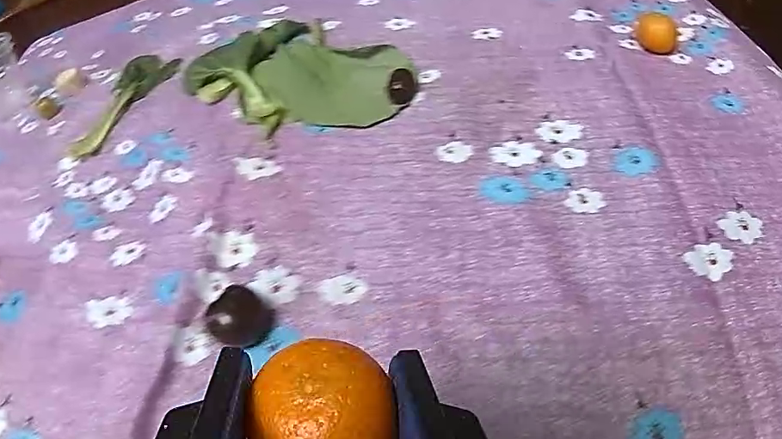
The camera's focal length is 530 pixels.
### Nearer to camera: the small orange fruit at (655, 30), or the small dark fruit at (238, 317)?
small dark fruit

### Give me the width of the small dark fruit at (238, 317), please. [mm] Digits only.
26

